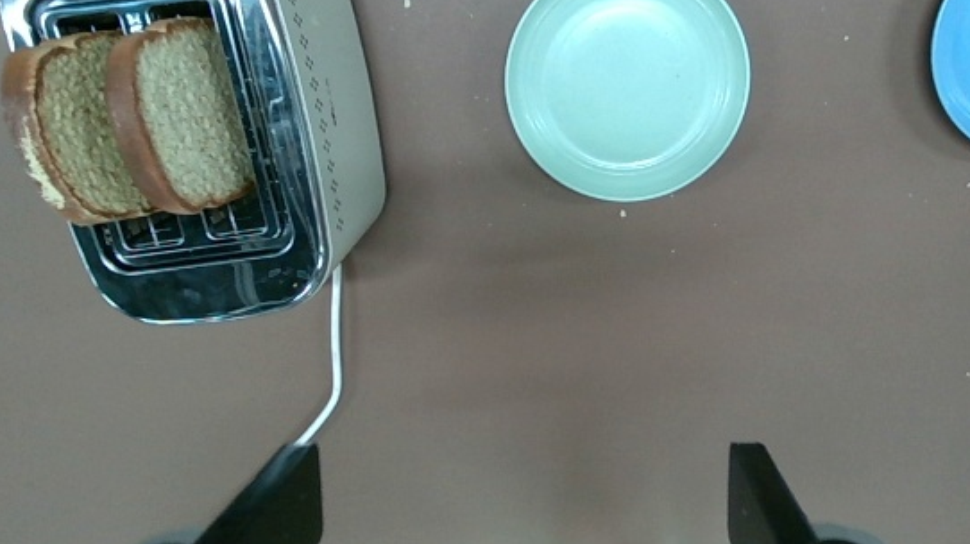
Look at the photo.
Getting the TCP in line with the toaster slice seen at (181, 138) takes 20.5 cm to the left and 7.4 cm up.
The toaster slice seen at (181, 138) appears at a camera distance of 37.9 cm.
